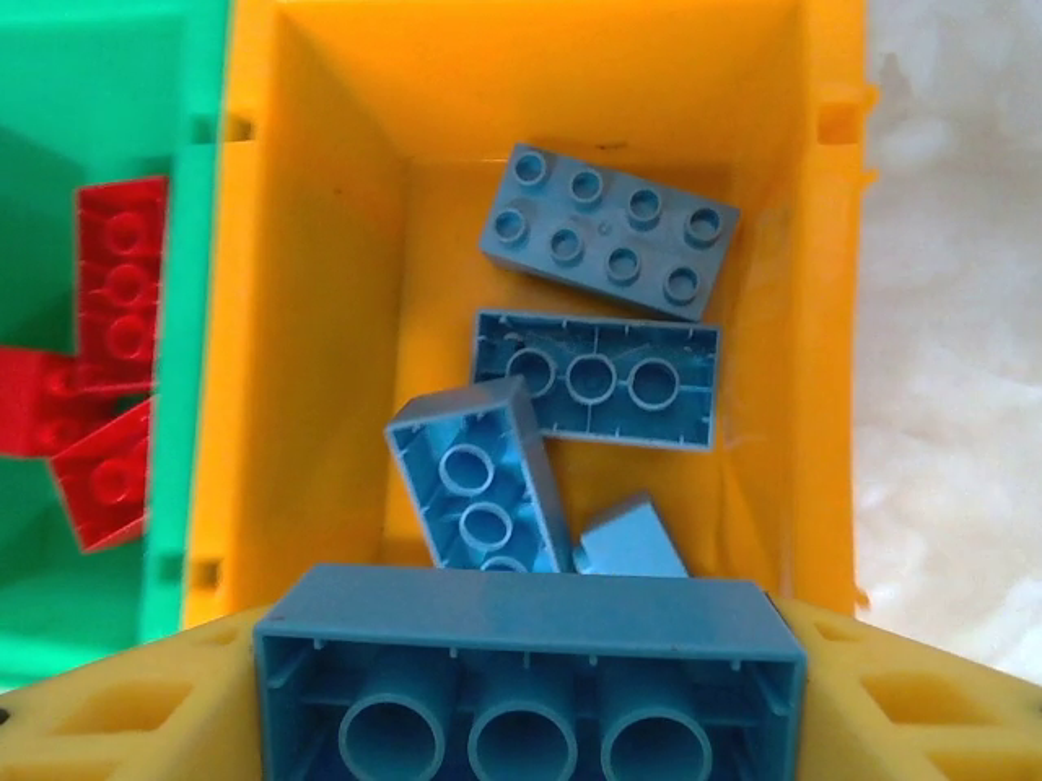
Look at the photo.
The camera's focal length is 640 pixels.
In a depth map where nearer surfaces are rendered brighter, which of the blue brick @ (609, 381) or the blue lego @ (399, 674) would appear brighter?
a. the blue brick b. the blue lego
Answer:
b
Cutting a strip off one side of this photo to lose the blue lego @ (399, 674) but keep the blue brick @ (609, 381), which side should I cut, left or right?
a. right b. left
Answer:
b
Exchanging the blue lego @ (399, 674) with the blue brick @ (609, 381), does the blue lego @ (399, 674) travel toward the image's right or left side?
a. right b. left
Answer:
a
